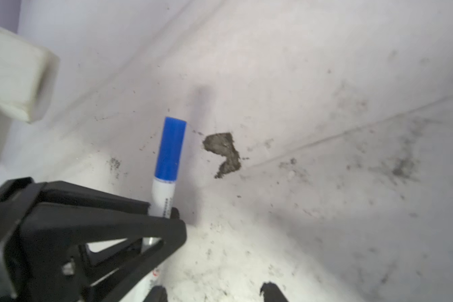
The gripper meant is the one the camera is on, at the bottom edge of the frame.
- What 3D move, in the hand's own frame, puts the fingertips on the blue cap in millimetres? Reply in plain English.
- I can touch the blue cap with my fingertips by moving 25mm left, 27mm up and 59mm forward.
